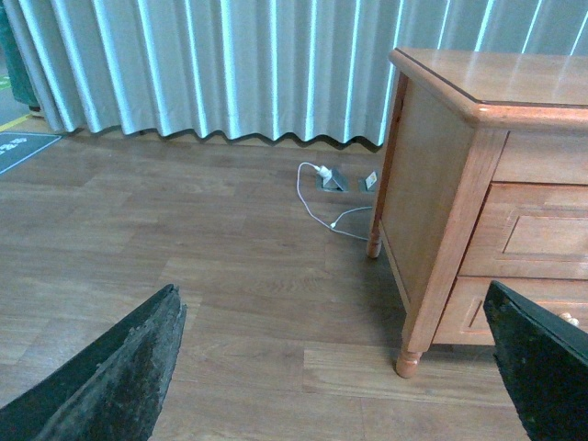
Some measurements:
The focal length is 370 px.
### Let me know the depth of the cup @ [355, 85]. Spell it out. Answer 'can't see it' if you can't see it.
can't see it

